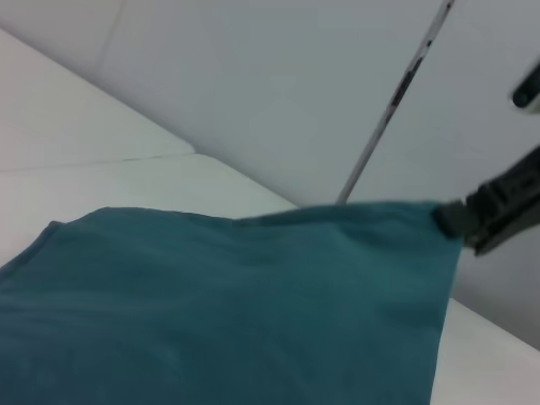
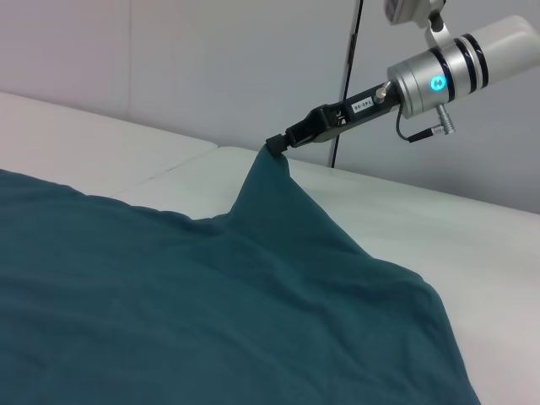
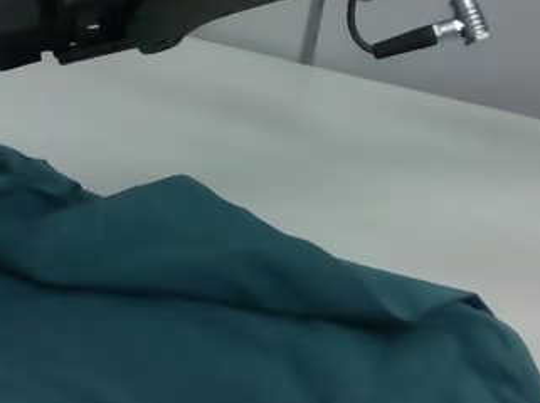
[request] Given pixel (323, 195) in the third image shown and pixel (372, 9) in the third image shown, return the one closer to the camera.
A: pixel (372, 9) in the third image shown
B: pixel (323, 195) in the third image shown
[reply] B
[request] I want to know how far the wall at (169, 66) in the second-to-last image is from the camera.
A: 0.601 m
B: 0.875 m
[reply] B
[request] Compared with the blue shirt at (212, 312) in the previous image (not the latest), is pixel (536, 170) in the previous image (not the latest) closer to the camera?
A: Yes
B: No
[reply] B
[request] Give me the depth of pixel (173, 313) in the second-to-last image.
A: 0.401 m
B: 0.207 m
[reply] A
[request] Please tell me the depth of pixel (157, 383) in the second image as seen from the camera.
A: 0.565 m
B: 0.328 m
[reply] B
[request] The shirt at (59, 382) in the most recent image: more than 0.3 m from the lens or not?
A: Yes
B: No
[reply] A
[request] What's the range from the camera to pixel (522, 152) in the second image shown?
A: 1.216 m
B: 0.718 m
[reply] B
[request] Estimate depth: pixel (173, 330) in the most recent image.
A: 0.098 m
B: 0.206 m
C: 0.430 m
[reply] C
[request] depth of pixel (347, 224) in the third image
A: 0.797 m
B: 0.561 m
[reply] B
